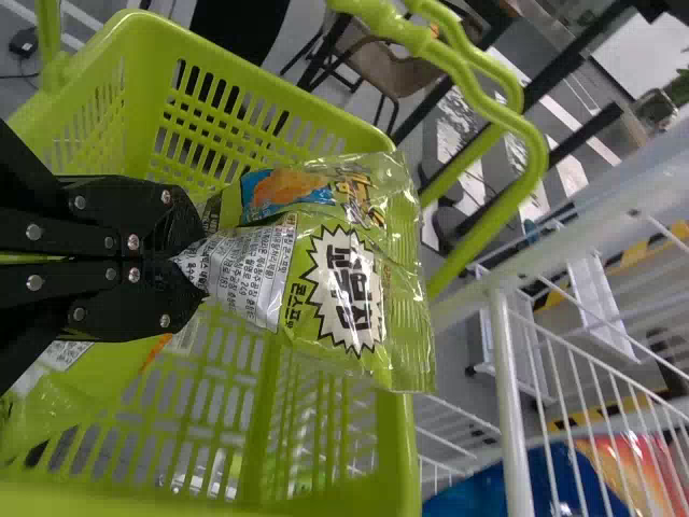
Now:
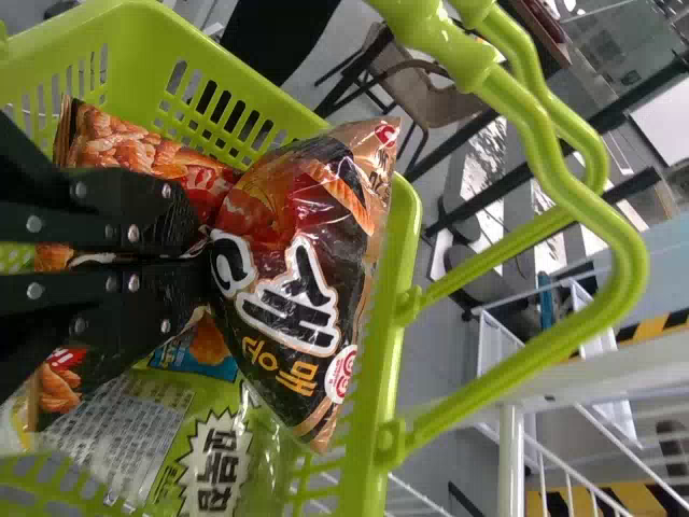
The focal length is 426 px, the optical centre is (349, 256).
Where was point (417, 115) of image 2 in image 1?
[384, 87]
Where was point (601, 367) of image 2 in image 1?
[556, 243]
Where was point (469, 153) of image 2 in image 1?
[440, 117]
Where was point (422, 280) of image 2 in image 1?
[417, 247]
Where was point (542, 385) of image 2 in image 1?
[517, 268]
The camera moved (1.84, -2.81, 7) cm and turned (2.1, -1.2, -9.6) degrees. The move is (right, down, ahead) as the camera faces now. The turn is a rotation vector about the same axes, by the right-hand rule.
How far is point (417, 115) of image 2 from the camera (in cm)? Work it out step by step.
Same point in image 1: (384, 87)
Lens distortion: small
With the camera's turn undone = (384, 87) rotated by (-2.1, 1.2, 9.6) degrees = (419, 113)
Parallax in x = 419 - 417 = 2 px, too small to triangulate
Estimated depth ≈ 149.2 cm
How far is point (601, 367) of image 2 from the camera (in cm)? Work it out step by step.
Same point in image 1: (556, 243)
Lens distortion: small
With the camera's turn undone = (556, 243) rotated by (-2.1, 1.2, 9.6) degrees = (565, 294)
Parallax in y = 294 - 367 = -73 px
Pixels from centre = 294 - 256 = 38 px
Depth = (focal length * move down - pixels from centre * move ahead) / parallax = (426 * (-2.81) - 38 * 7) / (-73) = (-1197.06 - 266) / (-73) = -1463.06 / (-73) = 20.0 cm
